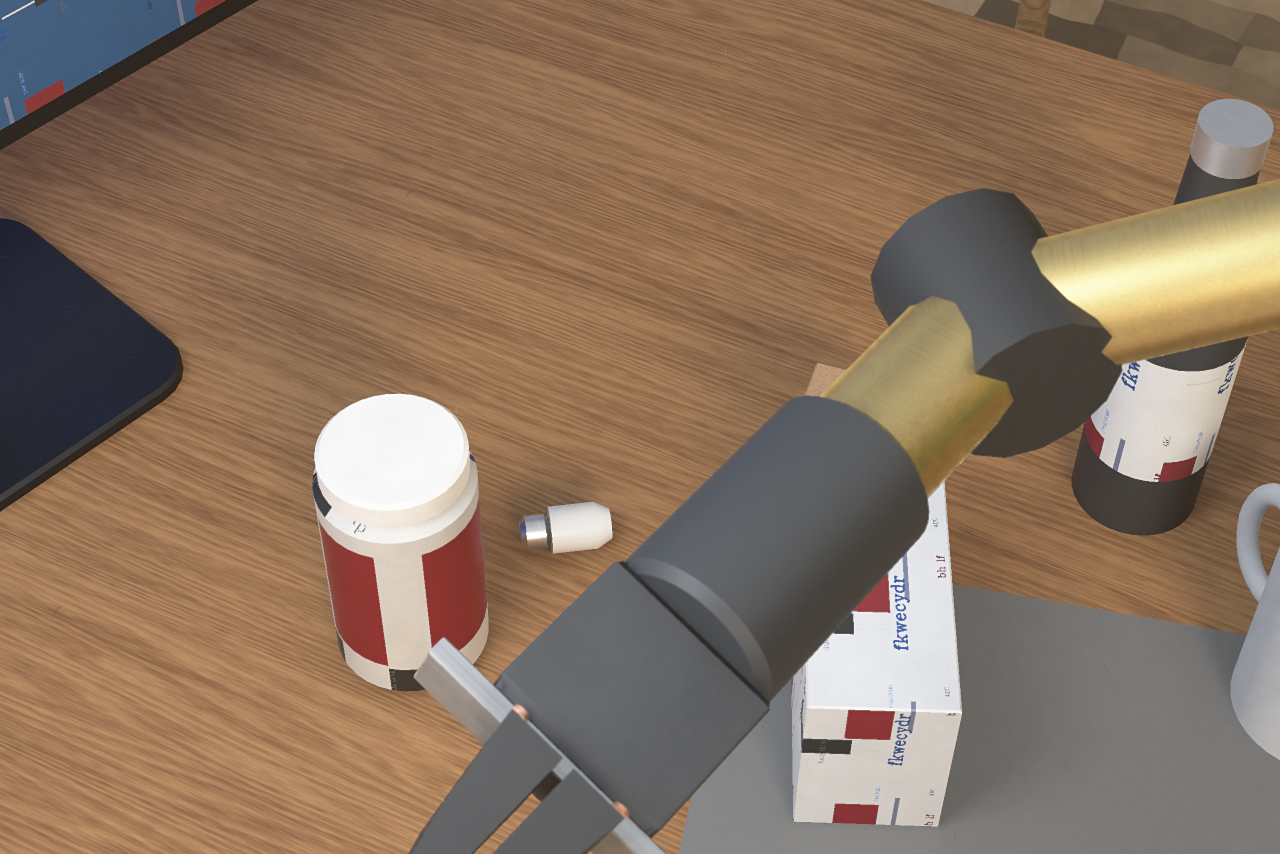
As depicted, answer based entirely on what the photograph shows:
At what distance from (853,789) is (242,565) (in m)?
0.309

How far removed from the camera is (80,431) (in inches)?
41.62

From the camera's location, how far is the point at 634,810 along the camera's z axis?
1.743 feet

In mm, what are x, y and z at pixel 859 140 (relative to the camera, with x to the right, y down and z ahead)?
(123, -161, 1217)

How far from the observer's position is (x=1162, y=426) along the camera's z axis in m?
0.974

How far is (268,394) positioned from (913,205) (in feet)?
1.193

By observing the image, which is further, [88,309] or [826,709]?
[88,309]

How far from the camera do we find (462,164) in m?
1.202

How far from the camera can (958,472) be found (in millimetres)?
1058

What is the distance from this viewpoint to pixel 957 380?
60.3cm

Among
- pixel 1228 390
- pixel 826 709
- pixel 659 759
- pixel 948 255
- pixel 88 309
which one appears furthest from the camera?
pixel 88 309

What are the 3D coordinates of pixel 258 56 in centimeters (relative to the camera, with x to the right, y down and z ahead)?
(-22.2, -21.5, 126.2)

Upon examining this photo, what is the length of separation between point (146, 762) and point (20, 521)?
0.156 meters

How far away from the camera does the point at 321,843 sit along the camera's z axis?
91.9 cm

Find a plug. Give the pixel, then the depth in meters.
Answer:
(567, 528), 1.007 meters

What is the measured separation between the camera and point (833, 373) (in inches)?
40.37

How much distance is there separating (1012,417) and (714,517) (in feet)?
0.370

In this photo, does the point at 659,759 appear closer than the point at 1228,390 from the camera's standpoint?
Yes
